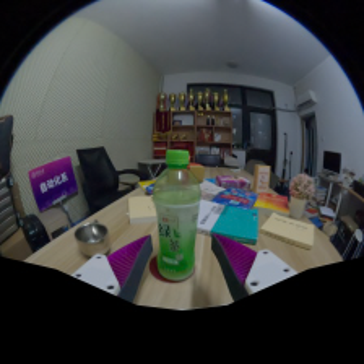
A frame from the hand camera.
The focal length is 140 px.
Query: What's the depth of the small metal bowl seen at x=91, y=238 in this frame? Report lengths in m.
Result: about 0.247 m
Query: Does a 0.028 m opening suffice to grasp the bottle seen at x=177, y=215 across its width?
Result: nope
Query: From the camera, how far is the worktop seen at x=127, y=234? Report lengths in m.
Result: about 0.326 m
